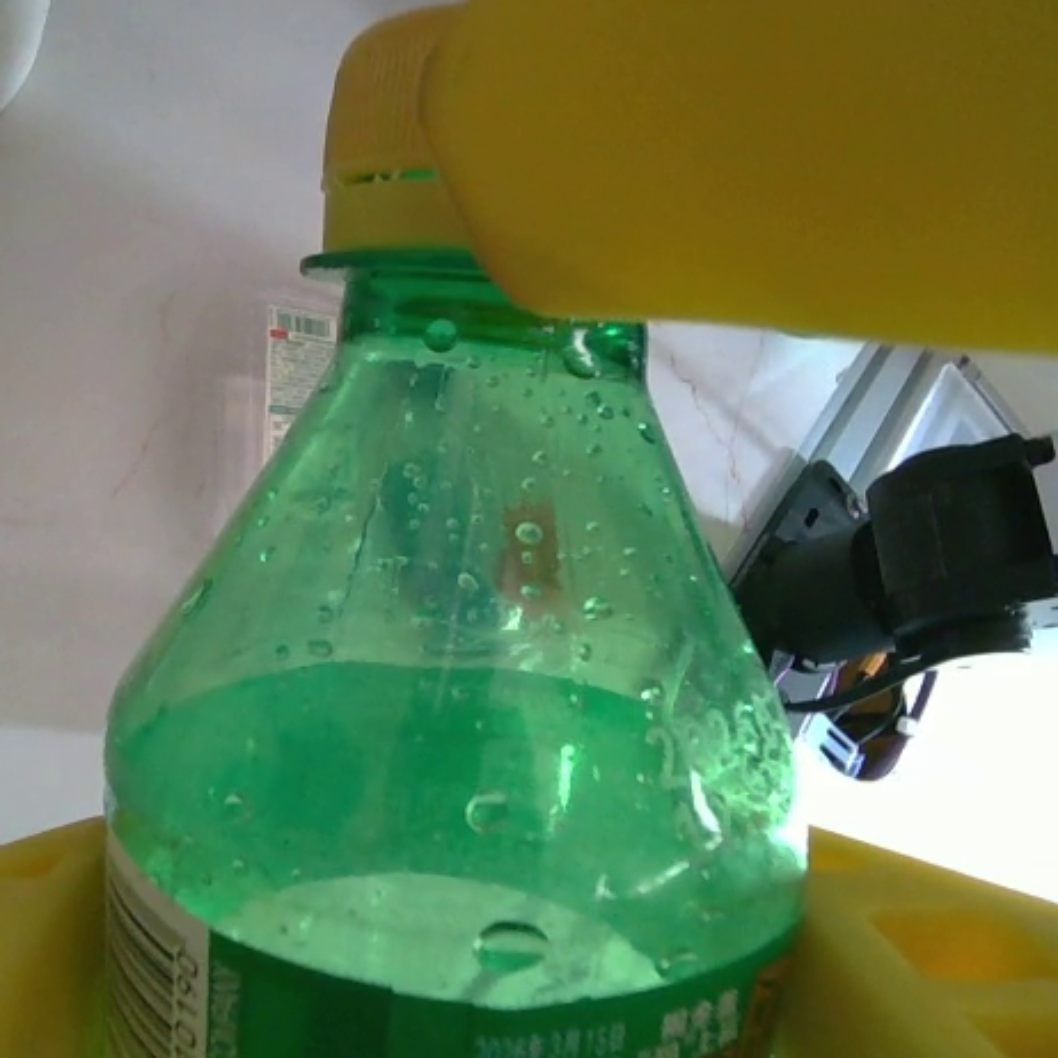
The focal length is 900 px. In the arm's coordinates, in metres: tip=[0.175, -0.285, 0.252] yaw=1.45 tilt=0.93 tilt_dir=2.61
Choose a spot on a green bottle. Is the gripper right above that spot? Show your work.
Green bottle: pixel (454, 669)
Where the gripper would land: (424, 862)
Error right in the picture ~ -0.016 m, after correcting for the viewing angle (in raw pixels, the point is right of the landing spot)
Error up in the picture ~ 0.011 m
Picture right, in the arm's axes = (cos(yaw), sin(yaw)) = (cos(1.45), sin(1.45)) = (0.121, 0.993)
Picture up, in the arm's axes = (-sin(yaw), cos(yaw)) = (-0.993, 0.121)
Move = error right * picture right + error up * picture up = -0.016 * (0.121, 0.993) + 0.011 * (-0.993, 0.121) = (-0.013, -0.015) m
Target = tip + move = (0.175, -0.285) + (-0.013, -0.015) = (0.162, -0.300) m
Distance to move = sqrt((-0.013)**2 + (-0.015)**2) = 0.01985 m
Lined up (within 0.02 m)? 0.01985 < 0.02, so yes
